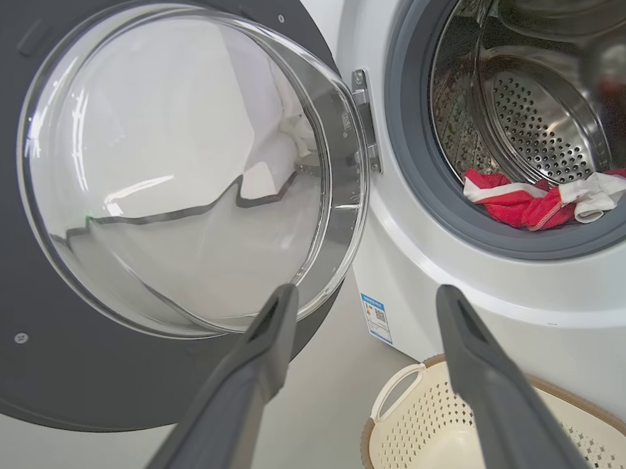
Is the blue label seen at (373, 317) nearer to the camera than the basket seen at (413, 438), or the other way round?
the basket

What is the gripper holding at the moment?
The gripper is not holding anything.

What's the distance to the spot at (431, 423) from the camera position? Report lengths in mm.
519 millimetres

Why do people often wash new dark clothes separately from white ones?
Dye from the dark clothes can run and stain the white ones.

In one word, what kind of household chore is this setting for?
Laundry

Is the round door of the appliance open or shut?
The round door is open.

